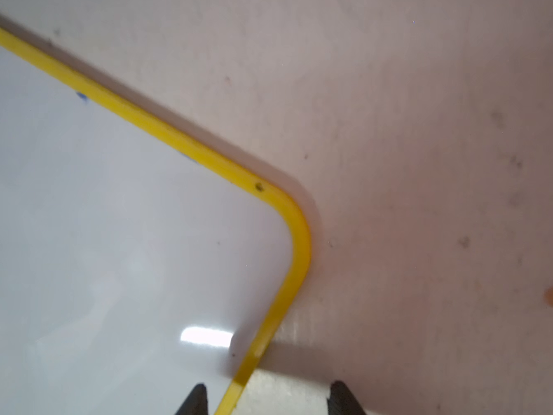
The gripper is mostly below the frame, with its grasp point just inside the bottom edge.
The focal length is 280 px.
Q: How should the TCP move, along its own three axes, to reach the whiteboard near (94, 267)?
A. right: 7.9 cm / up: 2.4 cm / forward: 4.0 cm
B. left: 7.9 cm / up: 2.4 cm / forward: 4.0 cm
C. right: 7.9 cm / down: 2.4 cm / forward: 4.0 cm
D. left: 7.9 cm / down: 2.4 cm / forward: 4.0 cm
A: B. left: 7.9 cm / up: 2.4 cm / forward: 4.0 cm
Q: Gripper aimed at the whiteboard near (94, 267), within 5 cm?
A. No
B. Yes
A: A. No
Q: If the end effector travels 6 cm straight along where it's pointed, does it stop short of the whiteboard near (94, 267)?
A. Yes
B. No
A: B. No
